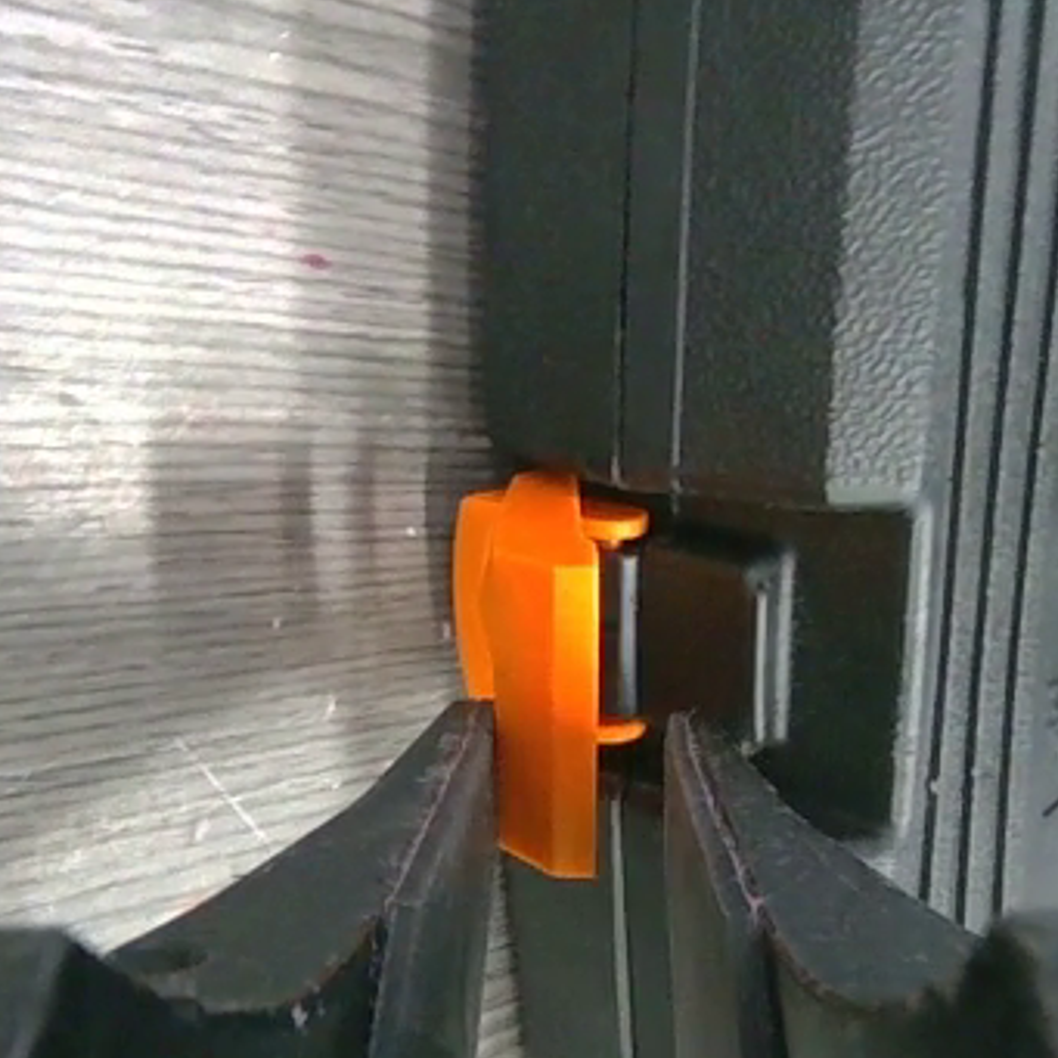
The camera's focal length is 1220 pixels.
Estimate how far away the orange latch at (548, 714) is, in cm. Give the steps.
Physical size ~ 4.8 cm
Edge pixels: (546, 873), (553, 476)
Apparent size = sqrt((553 - 546)**2 + (873 - 476)**2) = 397 px
Distance from the camera = focal length * physical size / apparent size = 1220 * 4.8 / 397 = 14.8 cm
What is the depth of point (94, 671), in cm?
13.8
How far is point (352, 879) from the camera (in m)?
0.090
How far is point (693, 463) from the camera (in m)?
0.139
